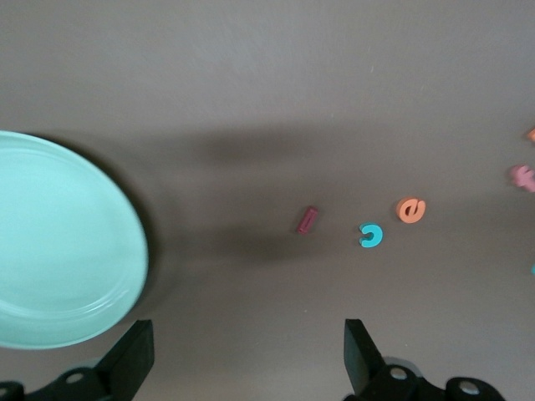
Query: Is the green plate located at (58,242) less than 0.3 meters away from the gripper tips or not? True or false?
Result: true
